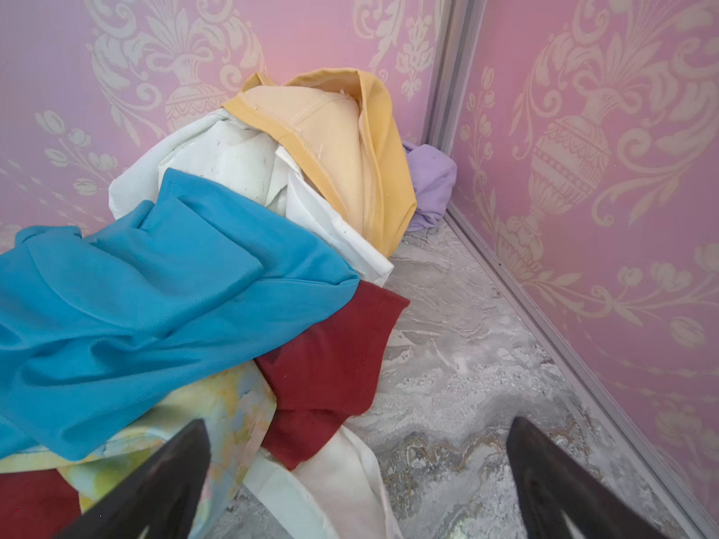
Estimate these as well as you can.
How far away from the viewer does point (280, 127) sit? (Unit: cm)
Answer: Somewhere near 24.6 cm.
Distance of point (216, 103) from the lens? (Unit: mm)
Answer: 353 mm.
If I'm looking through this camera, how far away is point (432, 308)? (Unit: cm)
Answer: I'd say 33.6 cm.
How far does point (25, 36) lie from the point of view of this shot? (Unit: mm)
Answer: Around 263 mm.
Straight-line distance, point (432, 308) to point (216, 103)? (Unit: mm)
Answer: 336 mm or so.
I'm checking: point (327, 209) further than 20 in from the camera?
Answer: no
